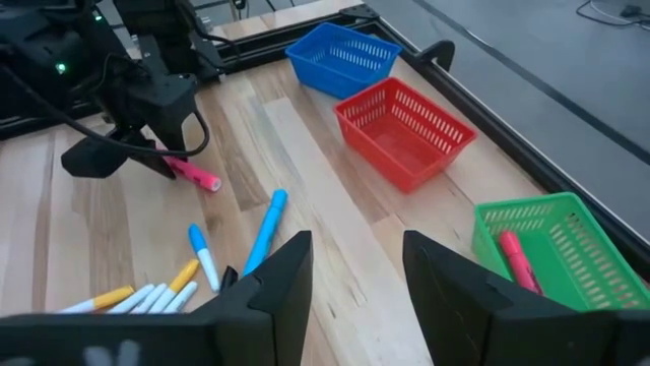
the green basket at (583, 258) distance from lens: 33.3 cm
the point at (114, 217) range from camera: 40.9 cm
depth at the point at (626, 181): 147.4 cm
